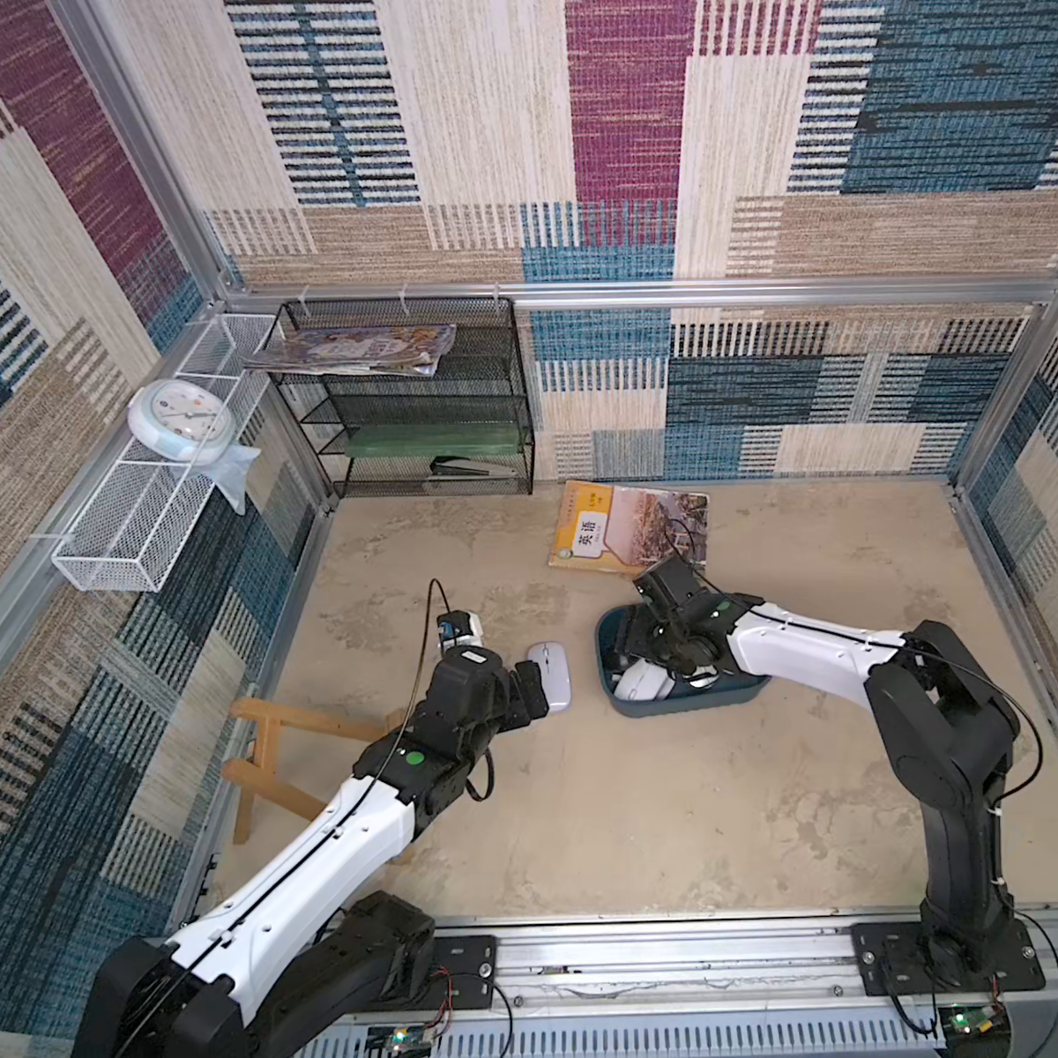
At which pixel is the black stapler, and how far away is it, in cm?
(443, 465), 111.4 cm
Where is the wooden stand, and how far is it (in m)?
(259, 773), 0.685 m
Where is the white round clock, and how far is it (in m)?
(174, 420), 0.761 m
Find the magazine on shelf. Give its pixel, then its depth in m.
(414, 349), 0.887 m
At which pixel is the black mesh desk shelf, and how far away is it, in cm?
(386, 395), 110.7 cm
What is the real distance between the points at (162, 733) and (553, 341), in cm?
74.8
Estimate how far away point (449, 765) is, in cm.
59.5
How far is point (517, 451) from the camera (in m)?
1.02
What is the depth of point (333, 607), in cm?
107.9
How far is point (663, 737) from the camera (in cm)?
92.9
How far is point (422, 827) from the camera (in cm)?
58.5
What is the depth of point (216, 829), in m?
0.91
